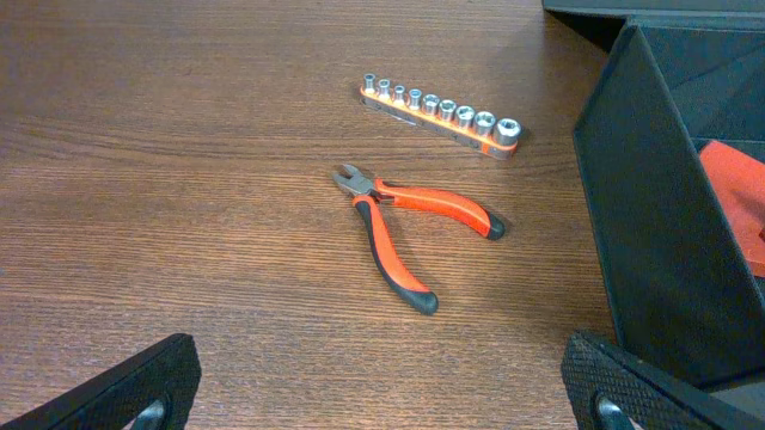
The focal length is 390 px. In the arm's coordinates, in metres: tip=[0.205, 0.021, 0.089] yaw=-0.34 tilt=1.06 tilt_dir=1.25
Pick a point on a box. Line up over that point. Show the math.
Box: at (673, 286)
Going straight down, the gripper lands at: (387, 412)
Offset right in the picture ≈ 0.117 m
Offset up in the picture ≈ 0.040 m
Picture right, in the arm's axes = (cos(yaw), sin(yaw)) = (cos(-0.34), sin(-0.34)) = (0.943, -0.333)
Picture up, in the arm's axes = (-sin(yaw), cos(yaw)) = (0.333, 0.943)
Move = offset right * picture right + offset up * picture up = 0.117 * (0.943, -0.333) + 0.040 * (0.333, 0.943) = (0.124, -0.001) m
New position = tip + move = (0.205, 0.021) + (0.124, -0.001) = (0.329, 0.020) m
Length of the move = sqrt(0.124^2 + (-0.001)^2) = 0.124 m
Lined up already (within 0.02 m)? 0.124 >= 0.02, so no
